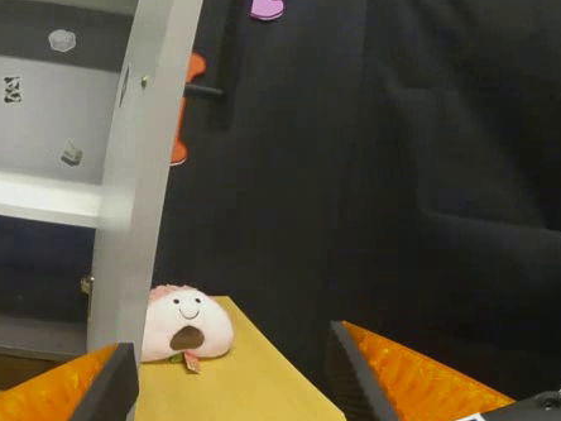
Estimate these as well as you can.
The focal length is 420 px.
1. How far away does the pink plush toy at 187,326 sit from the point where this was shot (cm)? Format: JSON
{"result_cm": 67.2}
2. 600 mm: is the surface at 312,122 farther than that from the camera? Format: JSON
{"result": true}
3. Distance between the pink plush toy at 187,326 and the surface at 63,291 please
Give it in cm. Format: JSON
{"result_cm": 22.5}
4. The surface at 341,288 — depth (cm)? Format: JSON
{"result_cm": 116.5}
